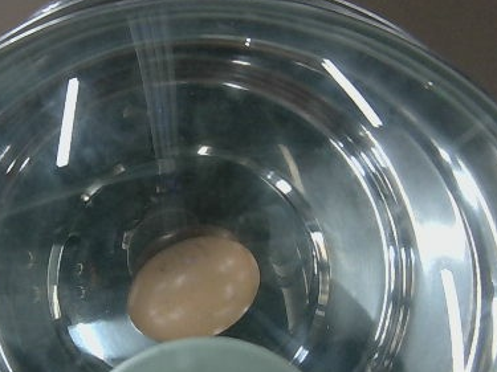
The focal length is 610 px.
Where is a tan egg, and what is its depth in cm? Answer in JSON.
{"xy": [195, 287], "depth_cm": 26.2}
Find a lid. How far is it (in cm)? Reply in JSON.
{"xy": [292, 163], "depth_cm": 26.5}
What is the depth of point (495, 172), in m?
0.179
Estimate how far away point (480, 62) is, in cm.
31.7
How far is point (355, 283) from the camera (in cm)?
27.1
